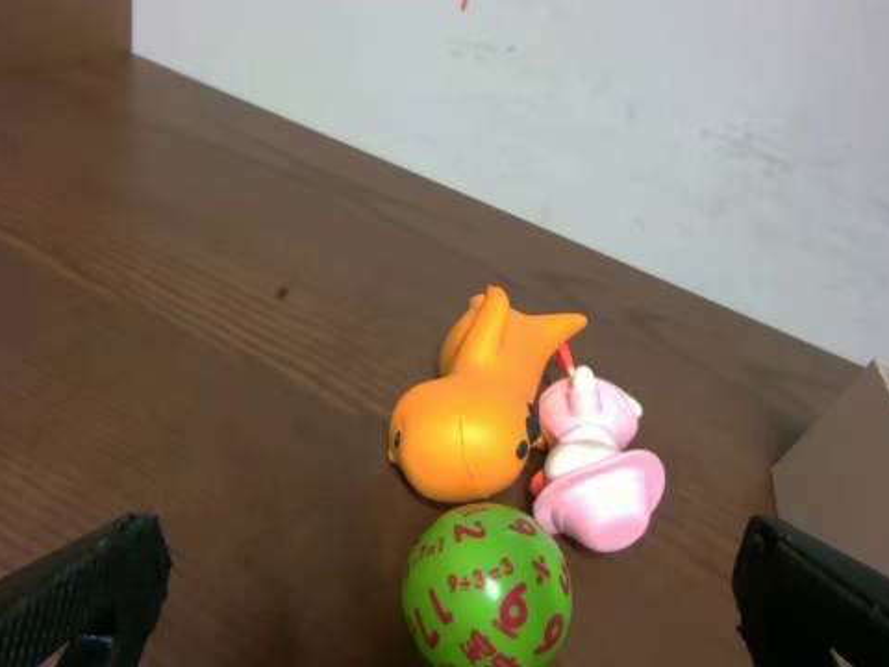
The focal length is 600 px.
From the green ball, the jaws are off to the left as seen in the photo.
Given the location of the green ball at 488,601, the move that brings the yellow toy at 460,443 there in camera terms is 0.8 centimetres right, 4.4 centimetres down and 6.3 centimetres back.
